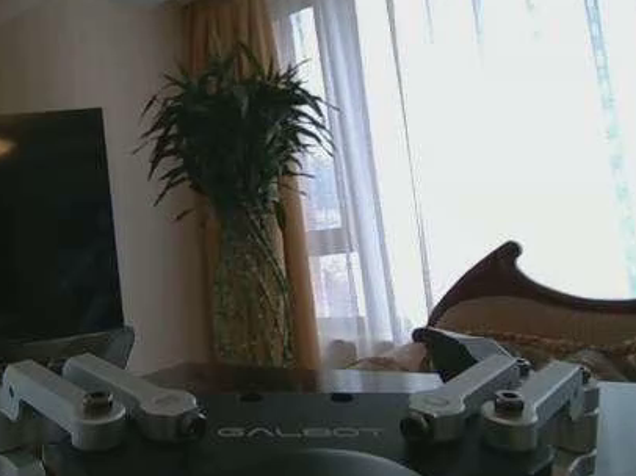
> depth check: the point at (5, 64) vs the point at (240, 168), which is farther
the point at (5, 64)
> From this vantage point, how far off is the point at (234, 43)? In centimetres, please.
286 centimetres
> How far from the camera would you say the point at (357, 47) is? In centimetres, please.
272 centimetres
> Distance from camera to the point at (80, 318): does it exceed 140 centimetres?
yes
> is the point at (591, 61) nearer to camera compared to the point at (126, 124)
yes
